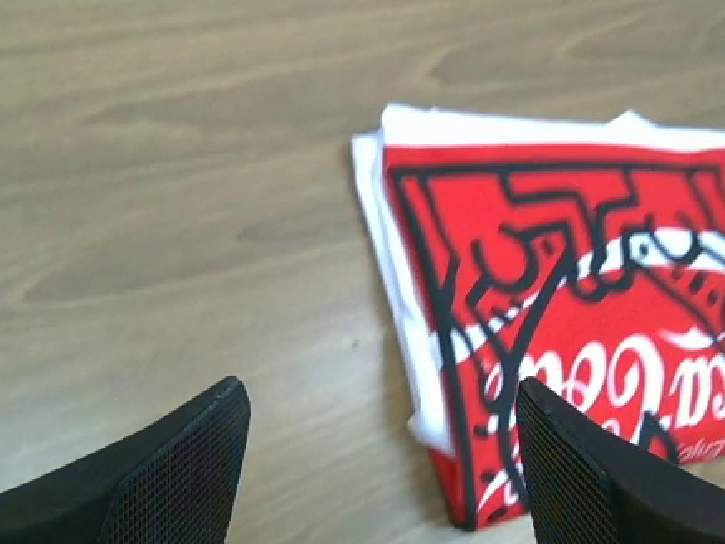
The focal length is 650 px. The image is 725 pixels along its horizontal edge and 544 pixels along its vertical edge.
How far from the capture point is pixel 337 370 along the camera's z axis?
314 mm

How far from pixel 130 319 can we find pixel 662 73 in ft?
1.285

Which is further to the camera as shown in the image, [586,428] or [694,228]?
[694,228]

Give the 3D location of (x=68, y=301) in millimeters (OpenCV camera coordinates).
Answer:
(-127, 13, 288)

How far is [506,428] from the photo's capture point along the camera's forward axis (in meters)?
0.303

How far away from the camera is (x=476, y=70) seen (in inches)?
15.85

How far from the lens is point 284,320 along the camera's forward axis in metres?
0.315

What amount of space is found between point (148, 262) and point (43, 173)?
0.060m

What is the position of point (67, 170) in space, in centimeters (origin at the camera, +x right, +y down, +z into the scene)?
(-13.4, -4.6, 30.7)

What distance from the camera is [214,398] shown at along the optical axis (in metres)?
0.129

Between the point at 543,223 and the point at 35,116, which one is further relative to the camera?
the point at 543,223

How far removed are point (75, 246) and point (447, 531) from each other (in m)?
0.216

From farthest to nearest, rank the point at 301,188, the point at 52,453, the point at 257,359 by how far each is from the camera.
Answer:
the point at 301,188 > the point at 257,359 > the point at 52,453

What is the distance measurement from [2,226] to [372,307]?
0.169 metres

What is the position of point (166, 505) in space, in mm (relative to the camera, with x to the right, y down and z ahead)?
(-30, 36, 99)

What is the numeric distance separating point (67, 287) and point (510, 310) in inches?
8.18

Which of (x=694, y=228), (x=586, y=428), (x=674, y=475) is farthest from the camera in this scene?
(x=694, y=228)

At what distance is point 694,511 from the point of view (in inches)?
2.77

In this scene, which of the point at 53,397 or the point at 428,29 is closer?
the point at 53,397

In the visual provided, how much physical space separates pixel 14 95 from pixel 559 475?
11.93 inches

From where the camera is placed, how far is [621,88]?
1.439 feet

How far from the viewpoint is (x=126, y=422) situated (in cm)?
27.9

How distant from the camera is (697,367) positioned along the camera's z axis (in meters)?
0.341
